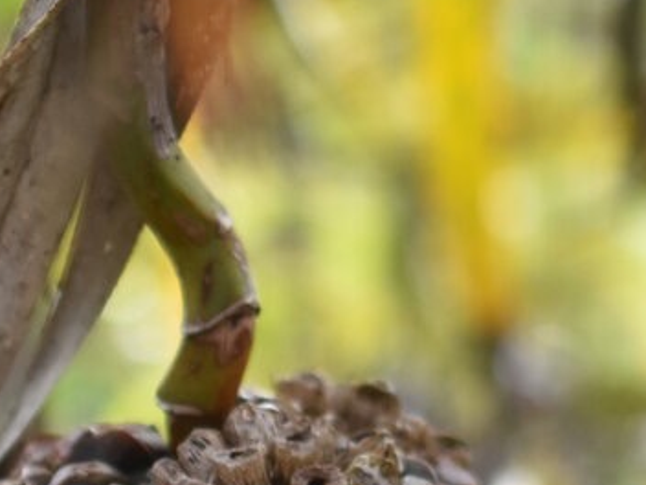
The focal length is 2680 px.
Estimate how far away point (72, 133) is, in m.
0.349
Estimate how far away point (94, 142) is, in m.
0.351
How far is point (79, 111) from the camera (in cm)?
34.9
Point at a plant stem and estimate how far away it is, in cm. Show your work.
Pixel: (199, 278)
Edge pixels: (142, 114), (222, 417)
Span in pixels = sqrt((222 - 142)^2 + (417 - 114)^2) = 313 px
Physical span: about 4.2 cm
Distance from the camera = focal length * physical span / span in pixels = 2680 * 4.2 / 313 = 36.0 cm
